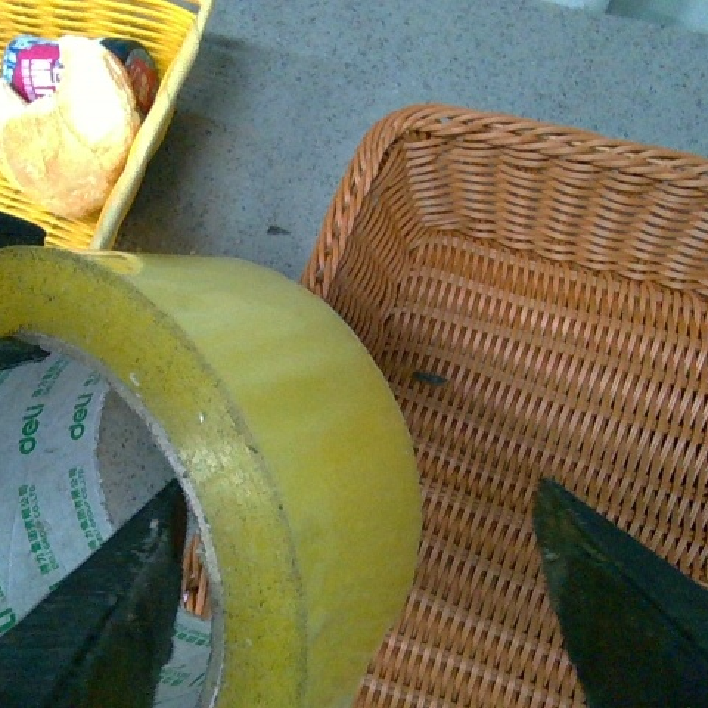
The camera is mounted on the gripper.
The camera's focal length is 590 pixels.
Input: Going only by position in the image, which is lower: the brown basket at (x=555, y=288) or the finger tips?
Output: The finger tips.
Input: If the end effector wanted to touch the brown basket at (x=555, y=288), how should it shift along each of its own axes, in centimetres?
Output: 12.1 centimetres to the right, 4.8 centimetres down and 20.3 centimetres forward.
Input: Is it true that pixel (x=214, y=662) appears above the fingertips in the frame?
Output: No.
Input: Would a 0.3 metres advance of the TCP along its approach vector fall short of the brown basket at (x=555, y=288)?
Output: No.
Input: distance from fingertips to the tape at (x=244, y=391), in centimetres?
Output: 2.8 centimetres.
